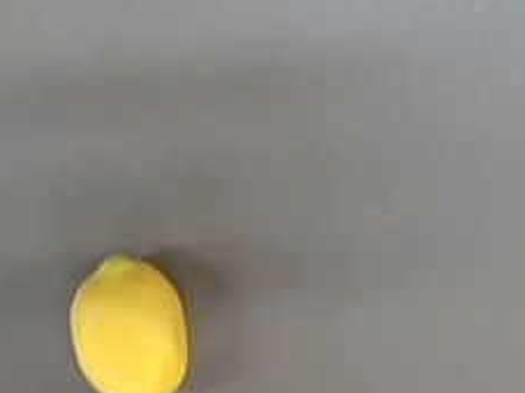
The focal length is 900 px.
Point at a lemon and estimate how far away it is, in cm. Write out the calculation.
Position in the image: (128, 331)
Edge pixels: (70, 332), (190, 332)
Apparent size = 190 - 70 = 120 px
Real size ≈ 6.5 cm
Depth = focal length × real size / apparent size = 900 × 6.5 / 120 = 48.8 cm
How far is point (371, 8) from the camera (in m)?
0.49
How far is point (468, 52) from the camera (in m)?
0.50
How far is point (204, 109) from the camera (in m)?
0.51
